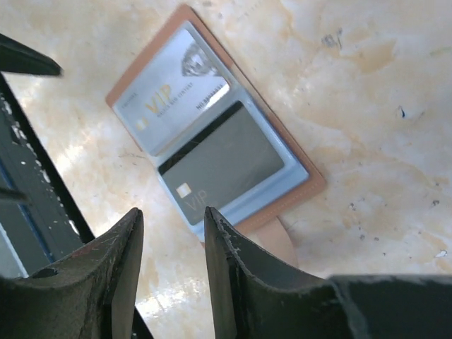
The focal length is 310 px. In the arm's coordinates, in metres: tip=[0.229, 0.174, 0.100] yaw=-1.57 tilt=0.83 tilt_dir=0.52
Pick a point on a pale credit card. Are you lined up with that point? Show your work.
Pale credit card: at (178, 86)
Spot straight below the gripper: (227, 184)
Error right in the picture ≈ -0.040 m
Error up in the picture ≈ 0.068 m
Picture right, in the arm's axes = (cos(yaw), sin(yaw)) = (cos(-1.57), sin(-1.57)) = (0.001, -1.000)
Picture up, in the arm's axes = (-sin(yaw), cos(yaw)) = (1.000, 0.001)
Move = error right · picture right + error up · picture up = -0.040 · (0.001, -1.000) + 0.068 · (1.000, 0.001) = (0.068, 0.040) m
New position = tip + move = (0.229, 0.174) + (0.068, 0.040) = (0.297, 0.214) m
Distance to move = √(0.068² + 0.040²) = 0.079 m
Lined up (within 0.02 m)? 0.079 ≥ 0.02, so no
